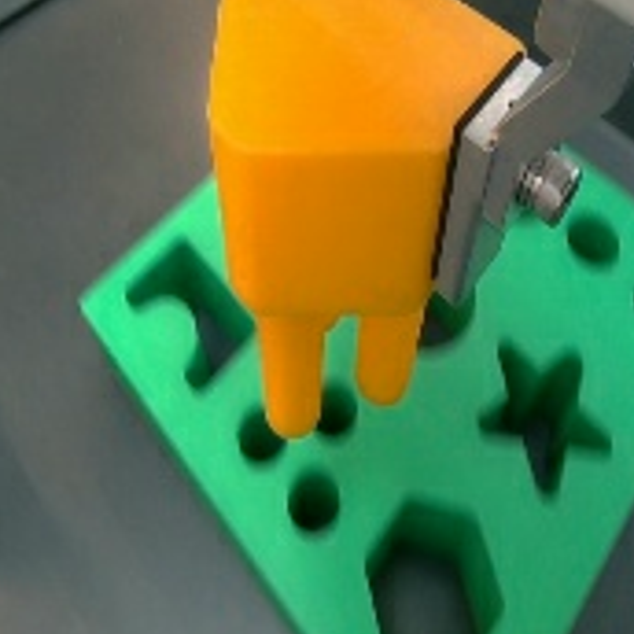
nearer of the spot at <211, 352> and the spot at <248, 621>: the spot at <248, 621>
camera range to the spot at <245, 565>: 0.279 m
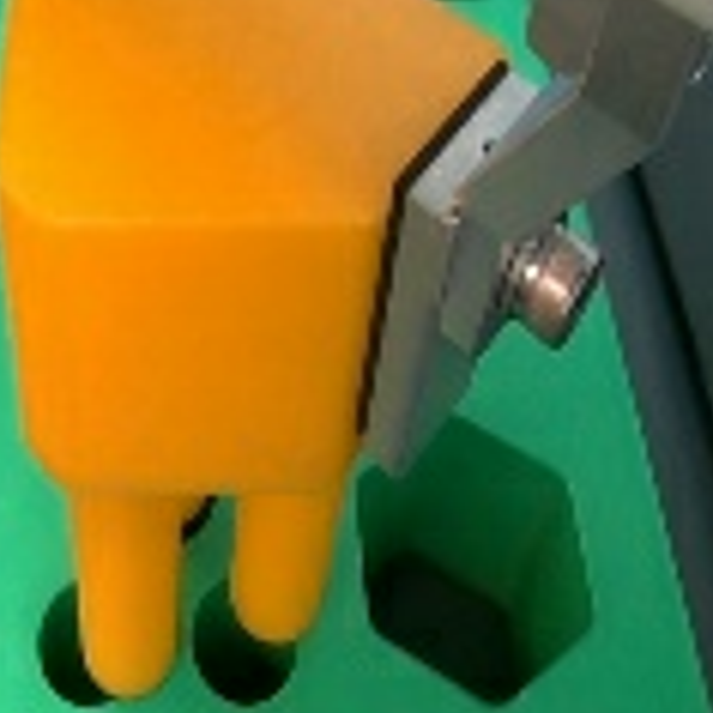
camera range to the spot at <450, 625>: 0.257 m
